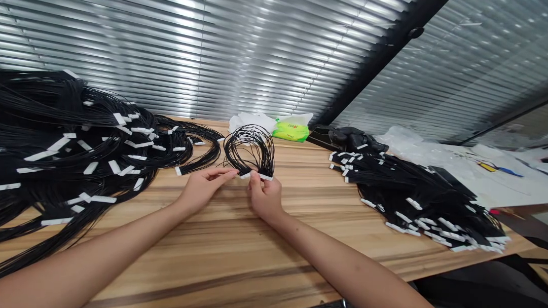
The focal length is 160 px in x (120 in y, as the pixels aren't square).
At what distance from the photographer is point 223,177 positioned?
0.275m

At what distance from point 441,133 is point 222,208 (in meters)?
1.752

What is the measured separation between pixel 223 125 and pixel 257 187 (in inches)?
13.25

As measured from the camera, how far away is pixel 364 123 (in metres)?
1.034

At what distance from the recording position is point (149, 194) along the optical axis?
273 mm

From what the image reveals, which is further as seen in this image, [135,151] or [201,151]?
[201,151]

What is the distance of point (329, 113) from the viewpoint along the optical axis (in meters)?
0.725

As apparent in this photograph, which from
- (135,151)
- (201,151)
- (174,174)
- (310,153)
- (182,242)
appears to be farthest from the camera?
(310,153)

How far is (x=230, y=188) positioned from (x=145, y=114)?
31.9 centimetres

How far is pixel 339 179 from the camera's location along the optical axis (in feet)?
1.714

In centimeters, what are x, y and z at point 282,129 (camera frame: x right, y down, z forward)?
(2.4, -12.0, 58.4)

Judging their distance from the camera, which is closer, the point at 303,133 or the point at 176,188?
the point at 176,188

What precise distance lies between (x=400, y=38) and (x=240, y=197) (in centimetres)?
71.3

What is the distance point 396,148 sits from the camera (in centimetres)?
85.1

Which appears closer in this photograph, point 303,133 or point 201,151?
point 201,151

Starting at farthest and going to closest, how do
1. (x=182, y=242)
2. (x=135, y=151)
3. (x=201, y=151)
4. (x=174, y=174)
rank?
(x=201, y=151)
(x=174, y=174)
(x=135, y=151)
(x=182, y=242)

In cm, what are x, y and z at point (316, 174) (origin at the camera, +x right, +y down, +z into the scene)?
(11.9, 8.0, 51.2)

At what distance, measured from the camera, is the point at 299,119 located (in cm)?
58.4

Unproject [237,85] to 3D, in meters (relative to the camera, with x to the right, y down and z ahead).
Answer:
(-0.122, -0.304, 0.499)

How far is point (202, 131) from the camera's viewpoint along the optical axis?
0.470m

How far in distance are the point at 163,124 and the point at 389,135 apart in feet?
3.222

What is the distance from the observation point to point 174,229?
9.67 inches

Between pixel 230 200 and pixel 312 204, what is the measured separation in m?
0.197
